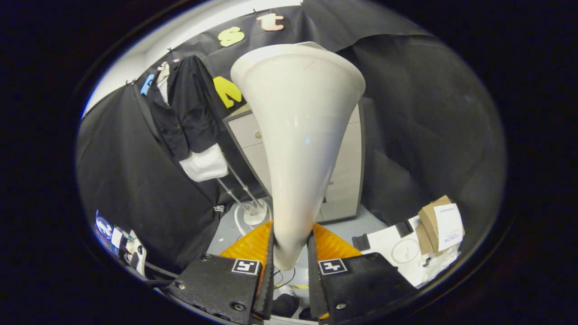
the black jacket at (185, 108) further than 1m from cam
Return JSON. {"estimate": false}
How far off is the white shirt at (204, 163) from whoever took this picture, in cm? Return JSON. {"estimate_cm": 65.2}
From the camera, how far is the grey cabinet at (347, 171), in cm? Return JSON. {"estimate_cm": 66.0}
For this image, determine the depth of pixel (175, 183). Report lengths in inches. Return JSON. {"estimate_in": 44.7}
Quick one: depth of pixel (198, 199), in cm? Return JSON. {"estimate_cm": 141.5}
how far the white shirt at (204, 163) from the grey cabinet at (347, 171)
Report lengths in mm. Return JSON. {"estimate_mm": 718}
